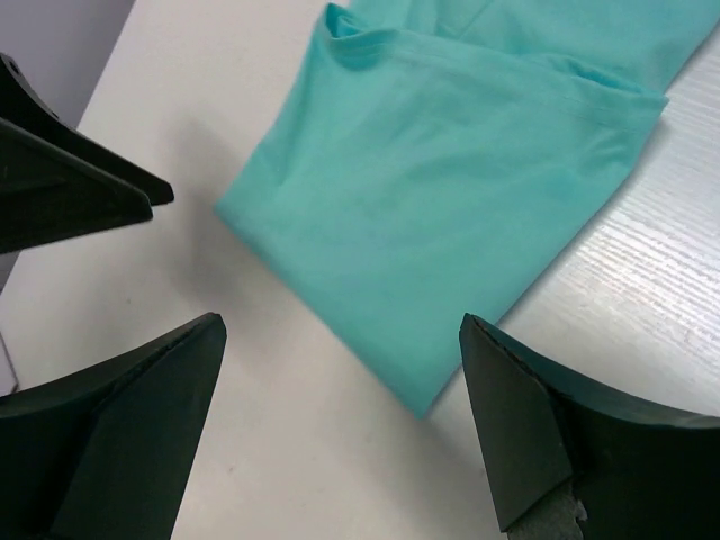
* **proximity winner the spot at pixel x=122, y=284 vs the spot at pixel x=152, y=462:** the spot at pixel x=152, y=462
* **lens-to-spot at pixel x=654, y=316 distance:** 20 centimetres
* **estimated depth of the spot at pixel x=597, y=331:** 21 centimetres
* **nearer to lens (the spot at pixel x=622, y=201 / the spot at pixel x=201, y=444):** the spot at pixel x=622, y=201
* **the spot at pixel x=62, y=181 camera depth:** 18 centimetres
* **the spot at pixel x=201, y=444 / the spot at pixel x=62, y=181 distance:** 23 centimetres
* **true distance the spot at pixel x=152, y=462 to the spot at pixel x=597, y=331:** 19 centimetres
